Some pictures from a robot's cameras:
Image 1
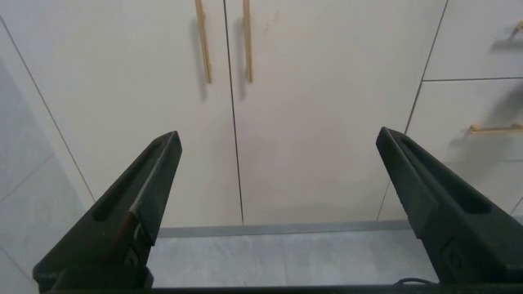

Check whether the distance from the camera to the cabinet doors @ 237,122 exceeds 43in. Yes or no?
no
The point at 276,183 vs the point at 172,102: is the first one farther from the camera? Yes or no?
yes
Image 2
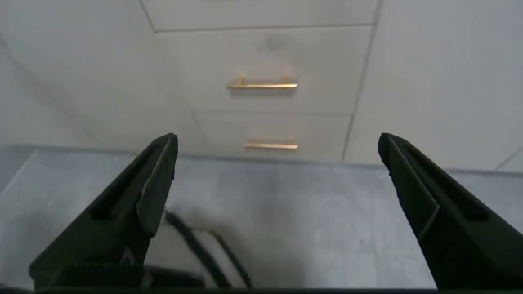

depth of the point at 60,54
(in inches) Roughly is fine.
approx. 24in
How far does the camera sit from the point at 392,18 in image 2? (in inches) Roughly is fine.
approx. 17in
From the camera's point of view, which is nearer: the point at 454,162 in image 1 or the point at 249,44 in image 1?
the point at 249,44 in image 1
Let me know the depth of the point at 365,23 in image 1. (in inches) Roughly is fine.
approx. 19in
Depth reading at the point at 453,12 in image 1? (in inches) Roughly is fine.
approx. 19in
